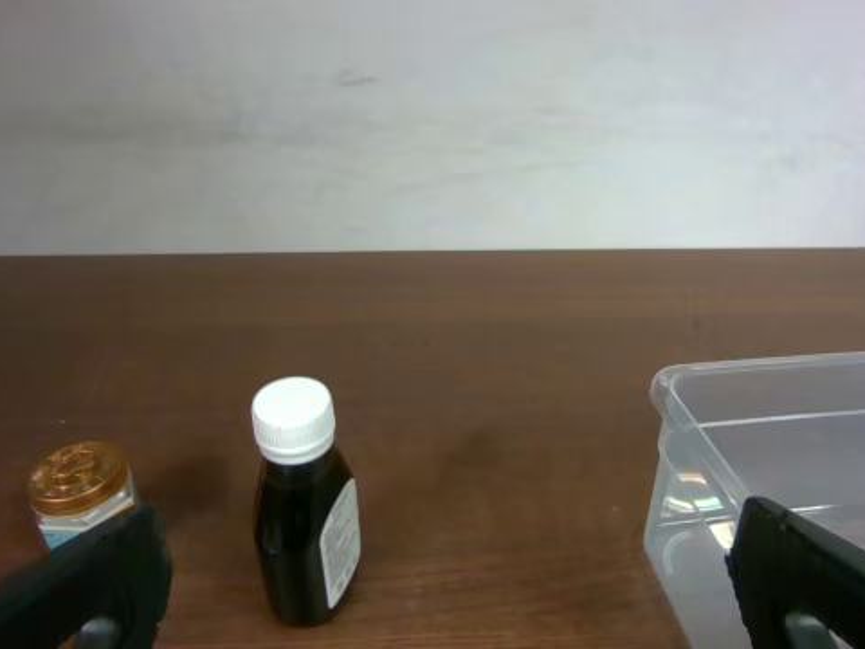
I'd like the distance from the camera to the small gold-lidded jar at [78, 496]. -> 10.0 in
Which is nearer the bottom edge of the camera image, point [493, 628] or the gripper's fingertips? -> point [493, 628]
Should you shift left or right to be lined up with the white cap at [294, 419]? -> left
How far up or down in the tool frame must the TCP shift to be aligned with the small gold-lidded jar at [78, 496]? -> down 4.2 in
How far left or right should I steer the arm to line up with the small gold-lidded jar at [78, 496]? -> left 6.5 in
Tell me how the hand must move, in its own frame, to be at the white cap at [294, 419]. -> left 2.3 in, then down 2.0 in, then forward 4.1 in
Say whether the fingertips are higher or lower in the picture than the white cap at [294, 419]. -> lower
